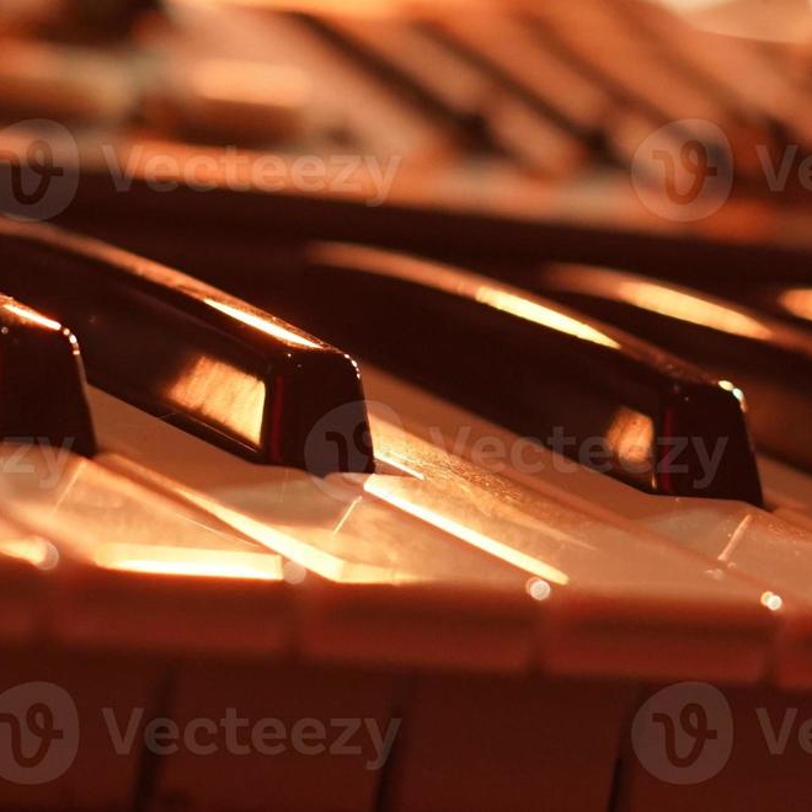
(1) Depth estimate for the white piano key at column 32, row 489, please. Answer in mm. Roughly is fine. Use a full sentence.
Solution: Looking through the camera, the white piano key at column 32, row 489 is about 265 mm away.
